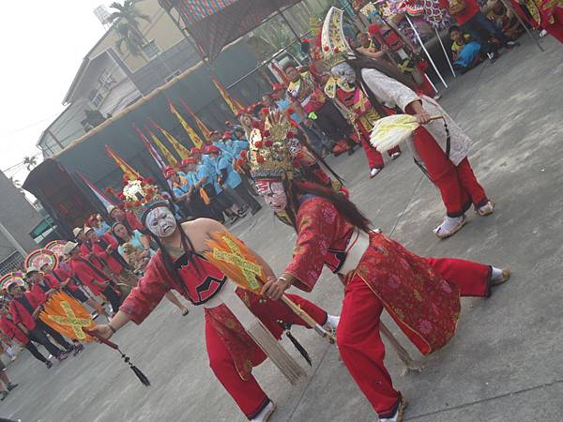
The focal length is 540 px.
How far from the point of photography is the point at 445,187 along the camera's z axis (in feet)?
14.8

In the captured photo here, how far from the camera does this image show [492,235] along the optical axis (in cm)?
419

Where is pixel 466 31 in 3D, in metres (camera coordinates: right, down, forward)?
(3.32, -3.22, 9.75)

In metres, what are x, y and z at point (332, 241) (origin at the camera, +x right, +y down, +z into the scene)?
(0.29, 0.17, 3.11)

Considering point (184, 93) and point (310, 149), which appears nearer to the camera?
point (310, 149)

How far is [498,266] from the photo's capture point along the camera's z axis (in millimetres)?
3691

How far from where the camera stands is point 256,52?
20984mm

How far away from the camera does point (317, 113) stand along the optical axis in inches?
438

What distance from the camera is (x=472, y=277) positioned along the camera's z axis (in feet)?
11.0

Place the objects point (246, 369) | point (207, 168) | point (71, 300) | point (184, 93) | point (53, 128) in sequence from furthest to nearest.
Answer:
point (53, 128) → point (184, 93) → point (207, 168) → point (71, 300) → point (246, 369)

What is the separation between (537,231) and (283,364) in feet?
6.43

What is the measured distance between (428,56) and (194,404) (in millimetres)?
7316

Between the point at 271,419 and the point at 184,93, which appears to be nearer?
the point at 271,419

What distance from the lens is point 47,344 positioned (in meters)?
11.3

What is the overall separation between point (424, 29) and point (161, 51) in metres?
35.7

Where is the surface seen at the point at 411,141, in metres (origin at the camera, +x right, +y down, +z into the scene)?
(1.09, -0.59, 4.58)

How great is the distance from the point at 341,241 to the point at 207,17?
398 inches

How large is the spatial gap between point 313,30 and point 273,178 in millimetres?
9394

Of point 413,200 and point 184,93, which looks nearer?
point 413,200

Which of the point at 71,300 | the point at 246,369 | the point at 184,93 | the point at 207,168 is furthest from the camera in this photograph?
the point at 184,93

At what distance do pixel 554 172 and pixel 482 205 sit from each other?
586mm

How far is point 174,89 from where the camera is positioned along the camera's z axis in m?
18.5

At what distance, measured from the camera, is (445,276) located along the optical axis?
10.8 feet
